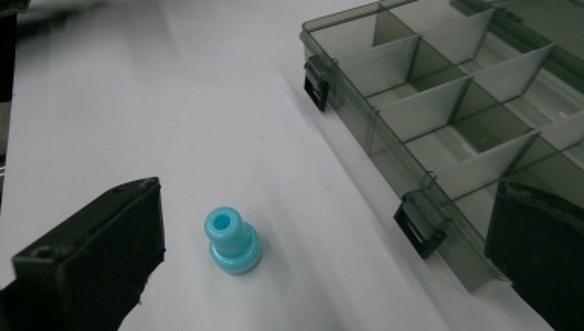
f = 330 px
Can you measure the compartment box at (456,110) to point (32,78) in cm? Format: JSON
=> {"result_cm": 35.3}
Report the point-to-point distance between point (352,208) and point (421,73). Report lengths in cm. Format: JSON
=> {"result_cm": 11.1}
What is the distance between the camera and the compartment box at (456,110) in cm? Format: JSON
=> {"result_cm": 21.0}
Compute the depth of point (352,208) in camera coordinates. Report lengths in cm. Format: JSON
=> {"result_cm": 19.4}
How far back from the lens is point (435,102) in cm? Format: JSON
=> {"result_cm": 19.7}
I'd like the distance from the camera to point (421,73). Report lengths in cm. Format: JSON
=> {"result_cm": 23.1}
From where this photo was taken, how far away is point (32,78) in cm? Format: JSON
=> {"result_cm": 29.7}
